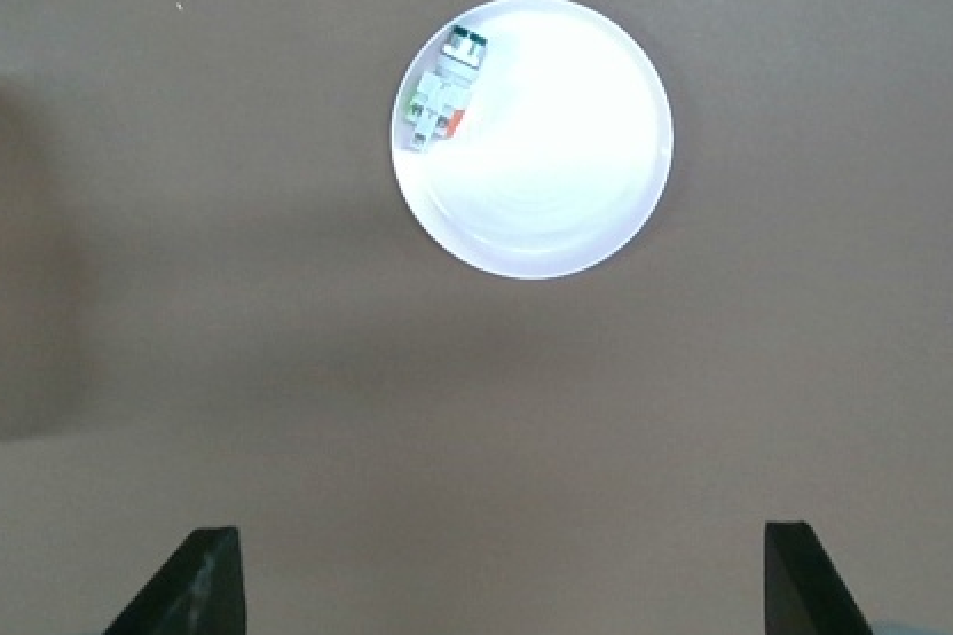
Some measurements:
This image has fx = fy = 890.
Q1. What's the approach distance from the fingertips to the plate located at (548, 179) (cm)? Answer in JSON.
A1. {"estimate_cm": 44.0}

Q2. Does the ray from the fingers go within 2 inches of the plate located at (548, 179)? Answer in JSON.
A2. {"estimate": true}

